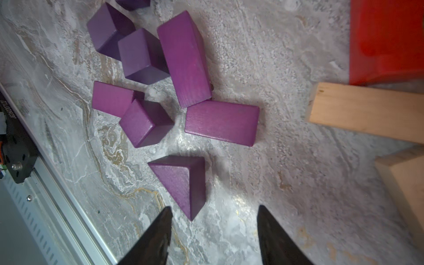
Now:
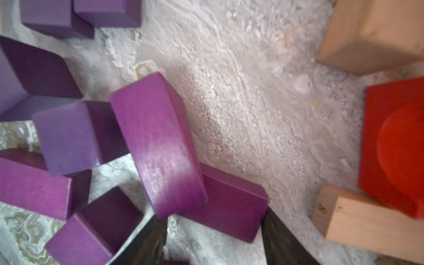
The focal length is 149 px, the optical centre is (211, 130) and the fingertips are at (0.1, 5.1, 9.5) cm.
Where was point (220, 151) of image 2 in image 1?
[227, 69]
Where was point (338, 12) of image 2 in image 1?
out of view
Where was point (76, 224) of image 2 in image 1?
[135, 105]
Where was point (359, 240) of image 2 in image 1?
[341, 120]
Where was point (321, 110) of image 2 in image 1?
[308, 22]
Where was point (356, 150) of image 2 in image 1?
[345, 52]
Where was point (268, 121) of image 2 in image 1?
[263, 39]
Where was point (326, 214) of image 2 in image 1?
[311, 103]
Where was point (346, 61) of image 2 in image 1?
out of view
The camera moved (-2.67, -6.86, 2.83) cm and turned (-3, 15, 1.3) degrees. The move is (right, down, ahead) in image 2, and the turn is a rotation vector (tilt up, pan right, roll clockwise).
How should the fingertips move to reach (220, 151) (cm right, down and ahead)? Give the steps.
Match in image 1: (227, 69)
Lens distortion: small
With the camera's turn undone = (227, 69) rotated by (3, -15, -1.3) degrees = (186, 59)
Shift in y = 59 − 151 = -92 px
Pixels from centre = 59 − 130 = -71 px
Depth = (focal length × move down − pixels from centre × move ahead) ÷ shift = (149 × (-6.86) − (-71) × 2.83) ÷ (-92) = (-1022.14 − (-200.93)) ÷ (-92) = -821.21 ÷ (-92) = 8.9 cm
Right of the camera = (x − centre x) × depth ÷ focal length = (220 − 211) × 8.9 ÷ 149 = 0.5 cm
Down from the camera = (y − centre y) × depth ÷ focal length = (151 − 130) × 8.9 ÷ 149 = 1.3 cm
Offset = (right, down, depth) − fingertips = (0.5, 1.3, 8.9) − (0.1, 5.1, 9.5) = (0.4, -3.8, -0.6) cm
Is that point where the fingertips would close? no
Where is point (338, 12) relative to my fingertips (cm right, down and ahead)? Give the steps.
Match in image 1: out of view, so can't triangulate
Depth by eye ≈ 7.7 cm
Right of the camera ≈ 6.6 cm
Down from the camera ≈ -5.7 cm
Offset = (right, down, depth) − fingertips = (6.6, -5.7, 7.7) − (0.1, 5.1, 9.5) = (6.5, -10.8, -1.8) cm
Is that point where the fingertips would close? no
